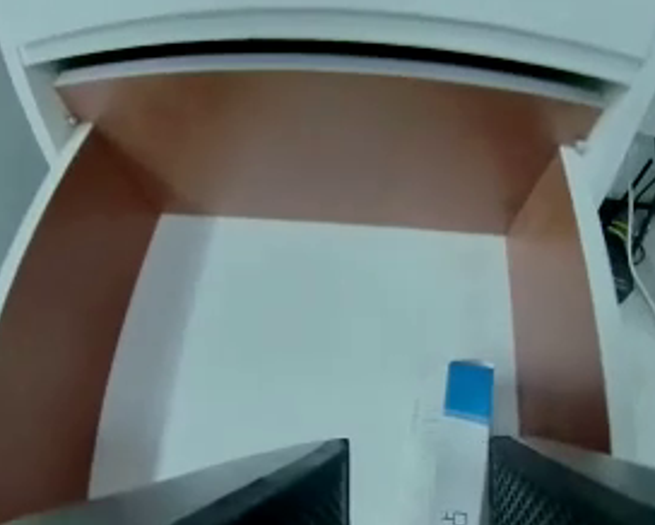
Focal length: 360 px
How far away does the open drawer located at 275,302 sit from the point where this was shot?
~26.0 cm
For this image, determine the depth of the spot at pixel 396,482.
~19.7 cm
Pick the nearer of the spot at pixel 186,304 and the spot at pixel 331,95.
the spot at pixel 331,95
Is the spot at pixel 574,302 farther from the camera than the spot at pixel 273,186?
no
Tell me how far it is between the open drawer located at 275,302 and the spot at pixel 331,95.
~14.5 cm
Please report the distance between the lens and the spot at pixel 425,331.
~23.6 cm
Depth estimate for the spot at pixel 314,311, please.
~25.3 cm
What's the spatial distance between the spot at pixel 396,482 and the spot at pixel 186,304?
~18.7 cm
